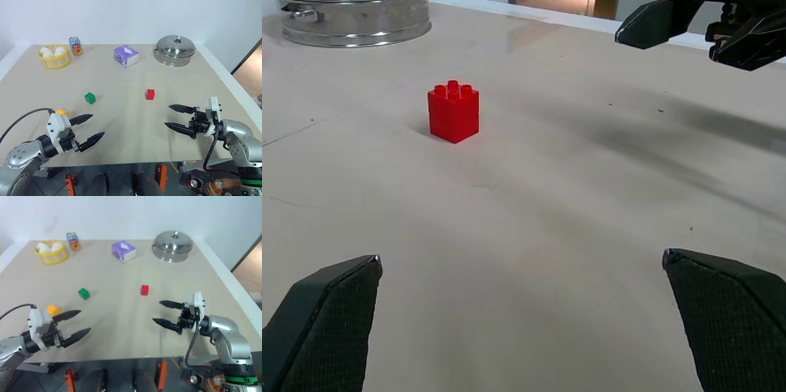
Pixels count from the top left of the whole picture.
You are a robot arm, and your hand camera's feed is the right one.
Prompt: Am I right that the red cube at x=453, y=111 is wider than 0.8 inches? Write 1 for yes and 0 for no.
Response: 1

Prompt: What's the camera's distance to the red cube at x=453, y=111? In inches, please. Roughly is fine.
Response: ~13 inches

